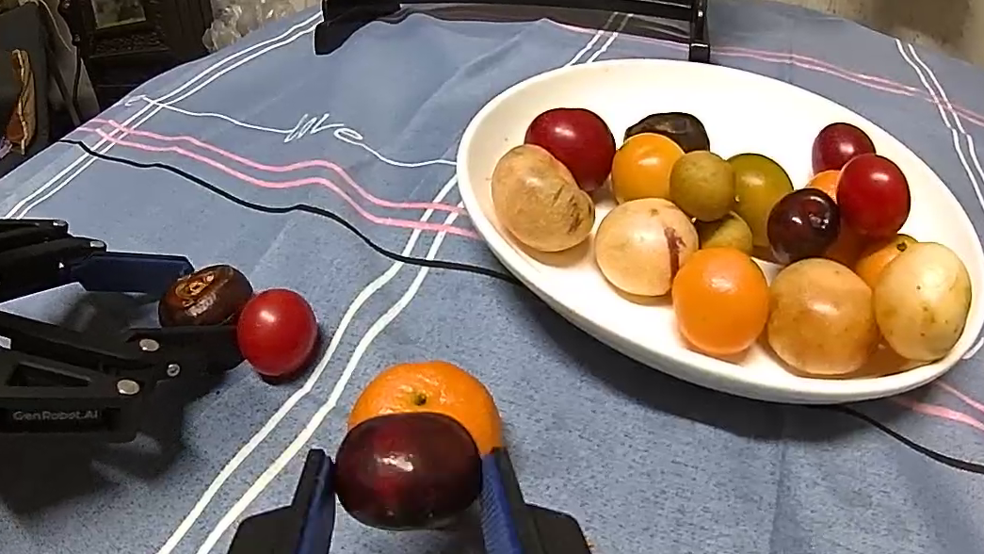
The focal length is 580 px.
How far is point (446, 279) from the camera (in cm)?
23.9
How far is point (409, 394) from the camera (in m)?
0.16
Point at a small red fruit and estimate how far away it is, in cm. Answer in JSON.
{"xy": [572, 136], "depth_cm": 23.6}
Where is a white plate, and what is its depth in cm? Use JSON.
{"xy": [746, 110], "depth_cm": 28.8}
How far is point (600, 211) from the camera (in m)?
0.25
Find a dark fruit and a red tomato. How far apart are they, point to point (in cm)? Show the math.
Dark fruit: pixel (406, 471), depth ≈ 11.0 cm
Red tomato: pixel (275, 327), depth ≈ 20.5 cm
Gap in the image plane ≈ 5.5 cm
Depth gap = 20.5 - 11.0 = 9.5 cm
Distance = sqrt(gap in the image plane^2 + depth gap^2) = sqrt(5.5^2 + 9.5^2) = 11.0 cm
